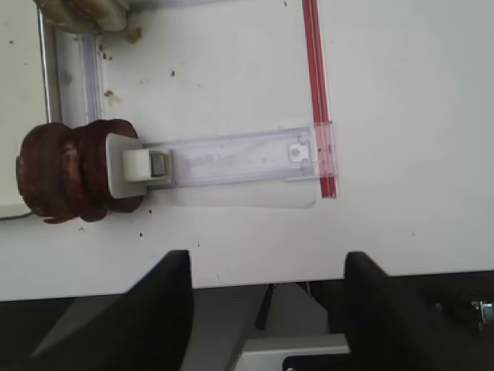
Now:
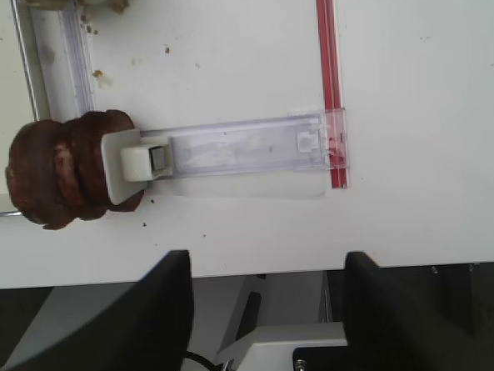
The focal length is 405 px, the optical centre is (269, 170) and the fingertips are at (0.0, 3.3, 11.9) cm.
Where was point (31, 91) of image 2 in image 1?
[47, 105]
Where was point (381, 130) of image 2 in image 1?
[366, 142]
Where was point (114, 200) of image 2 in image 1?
[114, 194]
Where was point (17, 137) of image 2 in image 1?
[30, 132]
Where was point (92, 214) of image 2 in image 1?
[93, 215]
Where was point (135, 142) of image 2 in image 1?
[137, 147]
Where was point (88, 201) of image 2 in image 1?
[90, 201]
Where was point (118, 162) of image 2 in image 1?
[120, 162]
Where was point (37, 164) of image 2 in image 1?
[46, 157]
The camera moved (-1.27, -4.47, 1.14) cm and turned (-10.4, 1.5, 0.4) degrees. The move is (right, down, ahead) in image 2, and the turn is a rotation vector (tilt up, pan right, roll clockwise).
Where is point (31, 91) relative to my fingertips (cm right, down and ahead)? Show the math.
Same point in image 1: (47, 105)
Lens distortion: small
Without the rotation = (47, 105) rotated by (10.4, -1.5, -0.4) degrees = (21, 27)
Shift in y = 27 - 91 = -64 px
Pixels from centre = 27 - 170 = -143 px
Depth = (focal length · move down - pixels from centre · move ahead) / shift = (405 · (-4.47) - (-143) · 1.14) / (-64) = (-1810.35 - (-163.02)) / (-64) = -1647.33 / (-64) = 25.7 cm
Right of the camera ≈ -14.9 cm
Down from the camera ≈ -5.0 cm
Offset = (right, down, depth) - fingertips = (-14.9, -5.0, 25.7) - (0.0, 3.3, 11.9) = (-14.9, -8.3, 13.8) cm
Is that point where the fingertips would close? no
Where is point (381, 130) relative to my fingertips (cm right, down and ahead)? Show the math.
Same point in image 1: (366, 142)
Lens distortion: small
Without the rotation = (366, 142) rotated by (10.4, -1.5, -0.4) degrees = (357, 66)
Shift in y = 66 - 130 = -64 px
Pixels from centre = 66 - 170 = -104 px
Depth = (focal length · move down - pixels from centre · move ahead) / shift = (405 · (-4.47) - (-104) · 1.14) / (-64) = (-1810.35 - (-118.56)) / (-64) = -1691.79 / (-64) = 26.4 cm
Right of the camera = (x - centre x) · depth / focal length = (381 - 269) · 26.4 / 405 = 7.3 cm
Down from the camera = (y - centre y) · depth / focal length = (130 - 170) · 26.4 / 405 = -2.6 cm
Offset = (right, down, depth) - fingertips = (7.3, -2.6, 26.4) - (0.0, 3.3, 11.9) = (7.3, -5.9, 14.5) cm
Is that point where the fingertips would close? no
